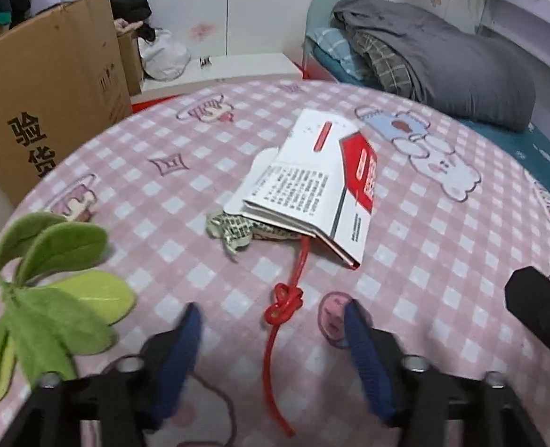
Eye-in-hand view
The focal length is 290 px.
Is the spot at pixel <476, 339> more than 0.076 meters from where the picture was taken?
Yes

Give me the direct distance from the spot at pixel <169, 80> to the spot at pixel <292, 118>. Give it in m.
Around 0.989 meters, point to point.

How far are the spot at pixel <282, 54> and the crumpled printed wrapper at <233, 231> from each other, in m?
My estimate is 1.333 meters.

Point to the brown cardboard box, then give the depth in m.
<38, 98>, 0.482 meters

